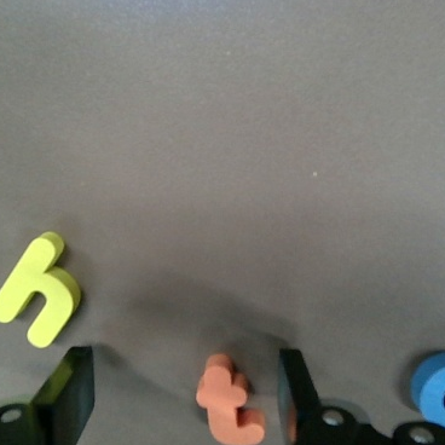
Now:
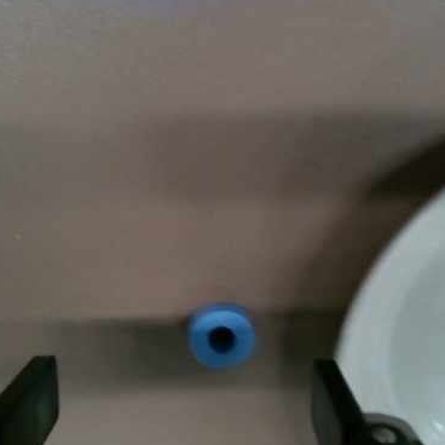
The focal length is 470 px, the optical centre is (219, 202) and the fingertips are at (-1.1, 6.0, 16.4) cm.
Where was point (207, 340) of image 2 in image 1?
[442, 398]
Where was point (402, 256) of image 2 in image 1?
out of view
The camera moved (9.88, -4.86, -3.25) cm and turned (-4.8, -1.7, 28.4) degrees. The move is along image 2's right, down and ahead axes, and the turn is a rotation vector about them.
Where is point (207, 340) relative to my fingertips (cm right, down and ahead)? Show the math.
Same point in image 1: (442, 398)
Lens distortion: small
With the camera's turn undone = (442, 398) rotated by (4.8, 1.7, -28.4) degrees = (511, 227)
Disparity in x = 511 - 207 = 304 px
Pixels from centre = 511 - 219 = 292 px
Depth = (focal length × move right - pixels from centre × move ahead) / disparity = (470 × 9.88 - 292 × (-3.25)) / 304 = (4643.6 - (-949)) / 304 = 5592.6 / 304 = 18.4 cm
Right of the camera = (x - centre x) × depth / focal length = (207 - 219) × 18.4 / 470 = -0.5 cm
Down from the camera = (y - centre y) × depth / focal length = (340 - 202) × 18.4 / 470 = 5.4 cm
From the fingertips = (right, down, depth) - fingertips = (-0.5, 5.4, 18.4) - (-1.1, 6.0, 16.4) = (0.6, -0.6, 2.0) cm
Between the fingers? no
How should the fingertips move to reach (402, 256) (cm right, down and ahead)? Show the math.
Same point in image 1: out of view, so can't triangulate
Estimated depth ≈ 16.5 cm
Right of the camera = (x - centre x) × depth / focal length = (402 - 219) × 16.5 / 470 = 6.4 cm
Down from the camera = (y - centre y) × depth / focal length = (256 - 202) × 16.5 / 470 = 1.9 cm
From the fingertips = (right, down, depth) - fingertips = (6.4, 1.9, 16.5) - (-1.1, 6.0, 16.4) = (7.5, -4.1, 0.1) cm
Between the fingers? no
